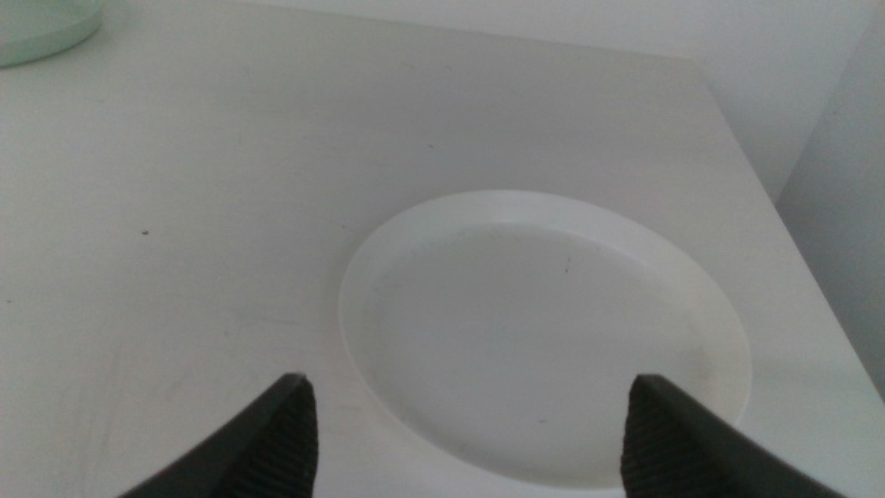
Aligning the TCP with the white bowl at pixel [546, 340] requires a shift to the right.
